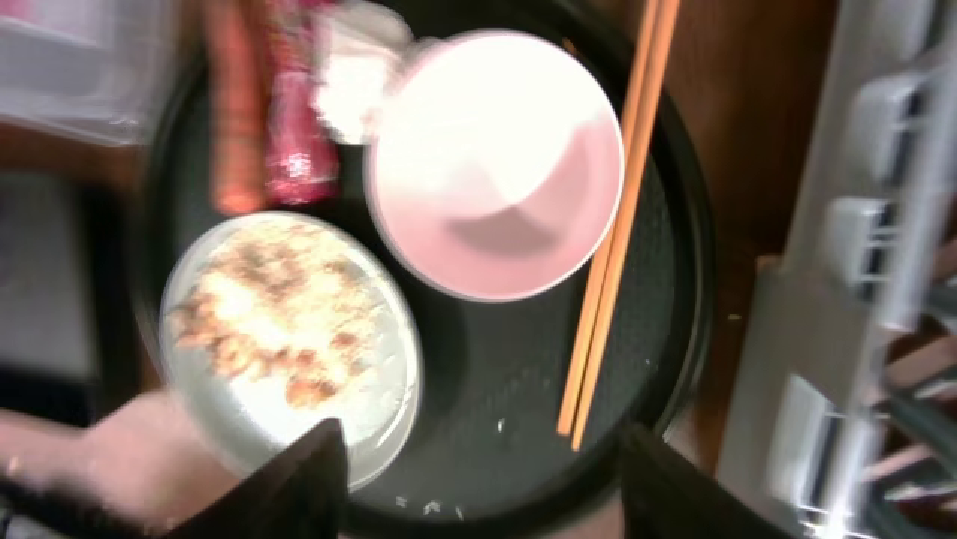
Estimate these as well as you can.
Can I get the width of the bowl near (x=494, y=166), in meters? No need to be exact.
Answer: 0.12
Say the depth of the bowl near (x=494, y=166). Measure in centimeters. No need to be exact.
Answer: 27
